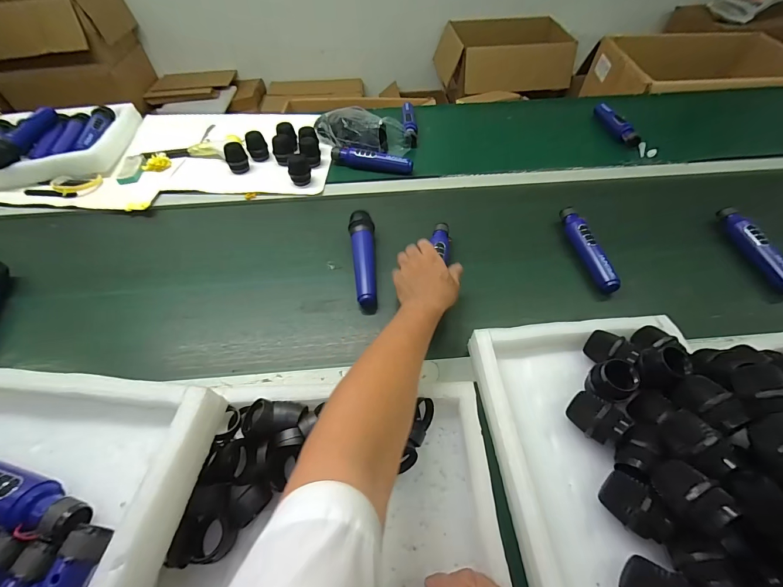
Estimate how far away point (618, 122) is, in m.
0.868
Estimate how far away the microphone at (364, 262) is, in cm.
62.1
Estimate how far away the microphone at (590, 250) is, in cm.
63.2
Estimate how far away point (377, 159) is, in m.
0.779
